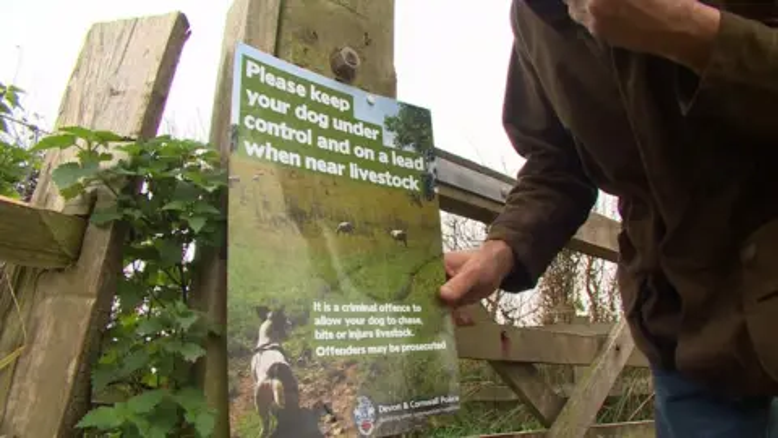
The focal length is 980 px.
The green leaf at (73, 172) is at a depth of 163 centimeters.
